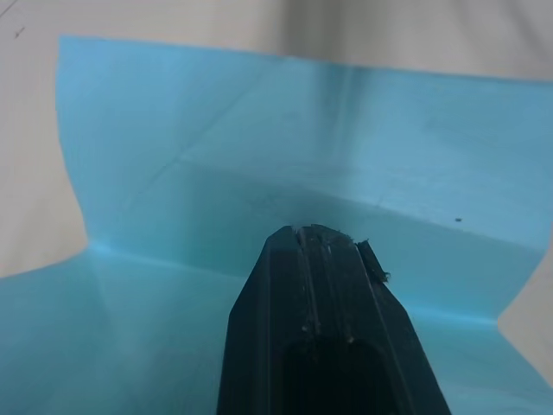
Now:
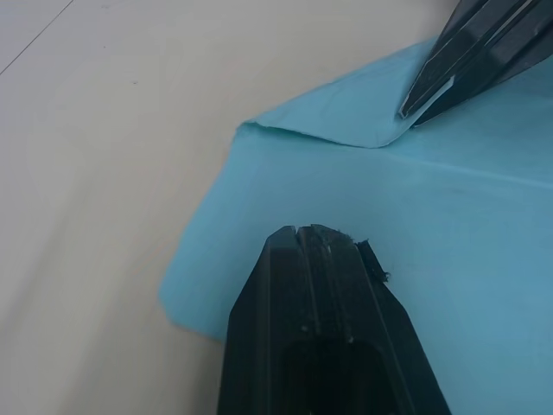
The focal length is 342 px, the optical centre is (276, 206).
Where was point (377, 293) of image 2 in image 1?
on the gripper
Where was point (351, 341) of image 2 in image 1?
on the gripper
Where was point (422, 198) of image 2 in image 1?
hidden
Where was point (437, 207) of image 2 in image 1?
hidden
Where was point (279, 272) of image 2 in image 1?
on the gripper
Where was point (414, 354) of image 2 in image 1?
on the gripper
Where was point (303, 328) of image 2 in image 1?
on the gripper
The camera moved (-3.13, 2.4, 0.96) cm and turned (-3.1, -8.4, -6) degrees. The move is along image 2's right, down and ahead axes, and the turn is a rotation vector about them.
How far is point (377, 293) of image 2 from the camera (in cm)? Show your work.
In image 1: it moves with the camera, so can't triangulate
Depth ≈ 6.5 cm
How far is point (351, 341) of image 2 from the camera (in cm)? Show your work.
In image 1: it moves with the camera, so can't triangulate
Depth ≈ 5.6 cm
